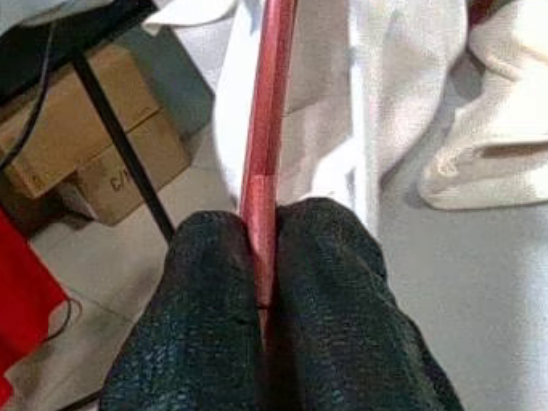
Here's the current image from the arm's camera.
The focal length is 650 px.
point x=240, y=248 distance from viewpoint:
8.2 cm
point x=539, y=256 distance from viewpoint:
19.5 cm
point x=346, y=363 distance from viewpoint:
6.4 cm
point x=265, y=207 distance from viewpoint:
8.9 cm
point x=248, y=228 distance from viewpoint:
8.7 cm
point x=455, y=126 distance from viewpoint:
25.7 cm
